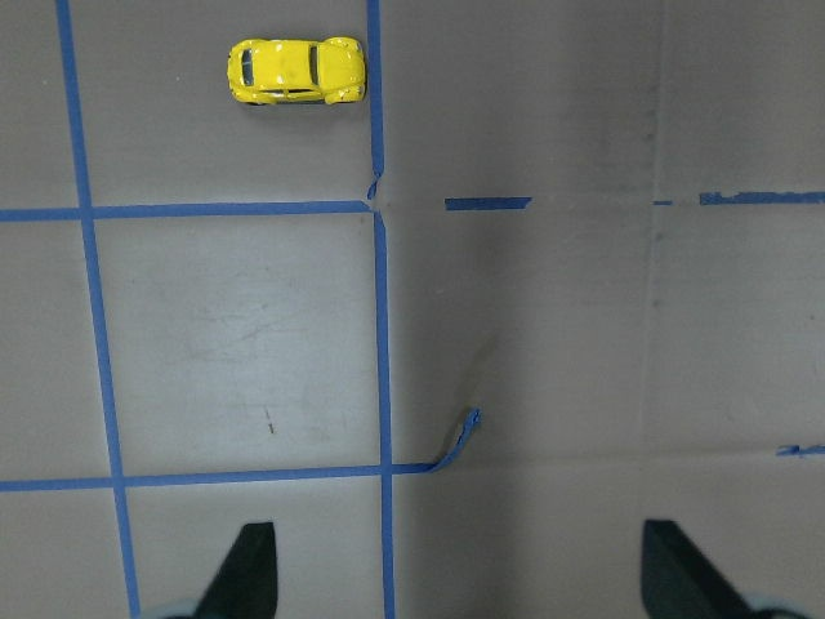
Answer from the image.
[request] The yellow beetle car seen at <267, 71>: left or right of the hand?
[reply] left
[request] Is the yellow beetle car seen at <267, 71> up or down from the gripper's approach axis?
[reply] up
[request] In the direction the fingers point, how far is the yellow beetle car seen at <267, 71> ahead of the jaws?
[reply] 12.1 in
